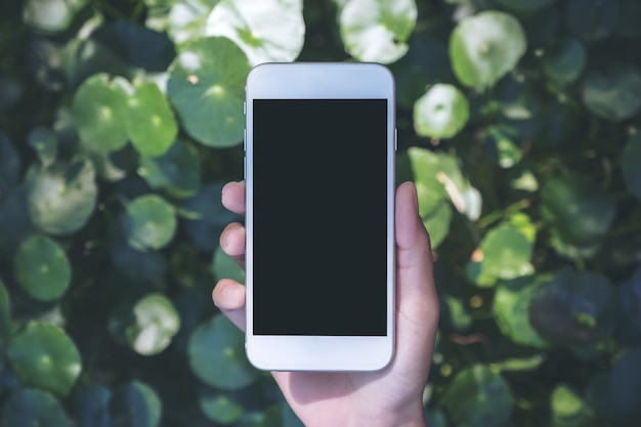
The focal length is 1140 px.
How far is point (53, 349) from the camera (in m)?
0.68
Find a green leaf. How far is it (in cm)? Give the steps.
Location: (210, 90)
Endpoints: (205, 39), (215, 146)
Size in the image = √((215 - 205)² + (146 - 39)²) = 107 px
Physical size ≈ 6.1 cm
Distance from the camera = focal length × physical size / size in the image = 1140 × 6.1 / 107 = 65.0 cm
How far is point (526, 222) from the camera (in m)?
0.69
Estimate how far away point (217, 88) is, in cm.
63.9
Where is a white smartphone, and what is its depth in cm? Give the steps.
Location: (322, 216)
Endpoints: (318, 66), (322, 370)
Size in the image = √((322 - 318)² + (370 - 66)²) = 304 px
Physical size ≈ 16.4 cm
Distance from the camera = focal length × physical size / size in the image = 1140 × 16.4 / 304 = 61.5 cm
